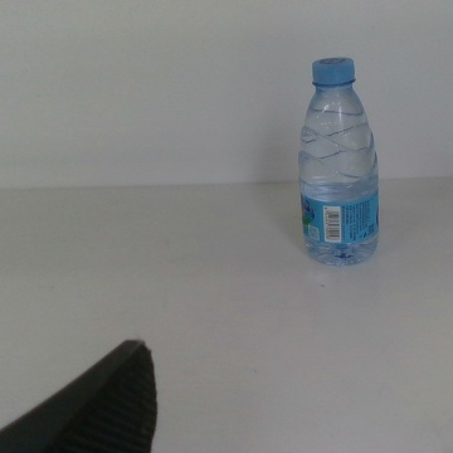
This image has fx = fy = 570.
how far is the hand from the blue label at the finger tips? 35.1 centimetres.
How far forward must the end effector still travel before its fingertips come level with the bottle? 34.0 centimetres.
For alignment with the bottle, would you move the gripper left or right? Right.
